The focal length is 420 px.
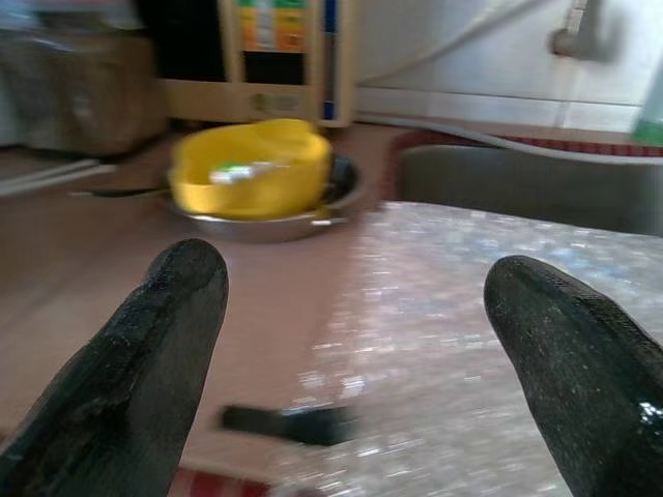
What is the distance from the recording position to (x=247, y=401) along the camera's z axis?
0.19 meters

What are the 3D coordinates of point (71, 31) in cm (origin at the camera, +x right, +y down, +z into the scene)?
(-23.1, -19.1, 36.4)

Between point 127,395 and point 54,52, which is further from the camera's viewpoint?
point 54,52

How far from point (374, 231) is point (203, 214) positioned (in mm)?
118

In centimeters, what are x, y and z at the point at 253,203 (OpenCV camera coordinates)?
(-5.4, -2.9, 27.7)

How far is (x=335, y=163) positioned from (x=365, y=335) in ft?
0.66

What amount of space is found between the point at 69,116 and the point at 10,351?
0.871 ft

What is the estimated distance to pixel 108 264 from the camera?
11.08 inches

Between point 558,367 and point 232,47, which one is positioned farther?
point 232,47

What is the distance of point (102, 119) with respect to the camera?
398 mm

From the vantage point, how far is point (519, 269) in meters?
0.09

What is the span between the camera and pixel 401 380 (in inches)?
7.07

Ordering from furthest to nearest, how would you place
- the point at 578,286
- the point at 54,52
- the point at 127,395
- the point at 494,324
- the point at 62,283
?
the point at 54,52
the point at 62,283
the point at 494,324
the point at 578,286
the point at 127,395

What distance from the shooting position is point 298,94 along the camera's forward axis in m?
0.46

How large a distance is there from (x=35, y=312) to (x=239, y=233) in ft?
0.42

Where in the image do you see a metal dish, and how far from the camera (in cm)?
(264, 225), 28.8 cm

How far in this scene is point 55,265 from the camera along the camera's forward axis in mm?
278

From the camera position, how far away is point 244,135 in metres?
0.35
